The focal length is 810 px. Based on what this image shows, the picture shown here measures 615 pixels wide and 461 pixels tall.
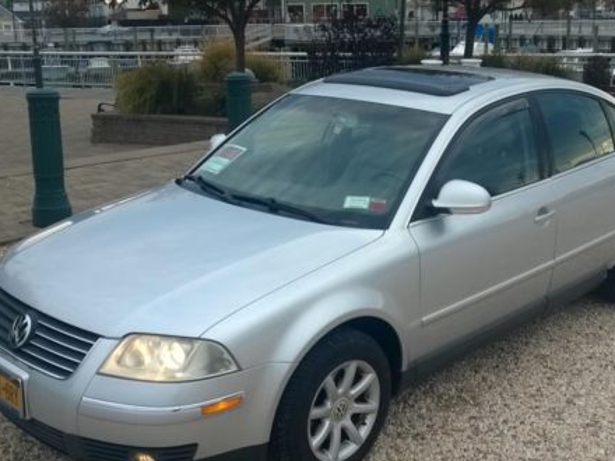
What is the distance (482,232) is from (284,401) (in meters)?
1.37

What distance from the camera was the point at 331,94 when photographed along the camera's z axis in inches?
175

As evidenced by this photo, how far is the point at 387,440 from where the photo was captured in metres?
3.68

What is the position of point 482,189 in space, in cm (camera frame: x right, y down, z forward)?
(78, -18, 357)

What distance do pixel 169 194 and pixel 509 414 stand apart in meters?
2.03

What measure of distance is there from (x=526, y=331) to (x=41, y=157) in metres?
4.38

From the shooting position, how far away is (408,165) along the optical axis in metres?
3.75

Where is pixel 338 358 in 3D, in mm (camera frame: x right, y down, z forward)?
(125, 503, 3183)

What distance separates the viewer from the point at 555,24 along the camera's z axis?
42596 mm

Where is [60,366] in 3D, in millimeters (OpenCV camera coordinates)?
(-894, 495, 2983)

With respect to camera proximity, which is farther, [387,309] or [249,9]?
[249,9]

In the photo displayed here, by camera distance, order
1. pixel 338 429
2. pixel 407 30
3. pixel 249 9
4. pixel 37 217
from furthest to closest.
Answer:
pixel 407 30, pixel 249 9, pixel 37 217, pixel 338 429

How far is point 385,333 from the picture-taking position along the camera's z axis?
350 cm

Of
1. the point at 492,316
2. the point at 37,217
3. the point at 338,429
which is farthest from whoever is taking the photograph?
the point at 37,217

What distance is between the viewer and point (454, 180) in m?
3.62

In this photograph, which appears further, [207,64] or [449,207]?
[207,64]

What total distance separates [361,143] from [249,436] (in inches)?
64.6

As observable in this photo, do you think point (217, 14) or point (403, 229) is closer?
point (403, 229)

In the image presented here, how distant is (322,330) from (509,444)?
1.18 metres

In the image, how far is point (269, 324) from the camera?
9.71 ft

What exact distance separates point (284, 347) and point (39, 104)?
476cm

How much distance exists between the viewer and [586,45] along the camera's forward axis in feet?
138

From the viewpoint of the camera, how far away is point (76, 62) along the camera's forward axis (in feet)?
76.6
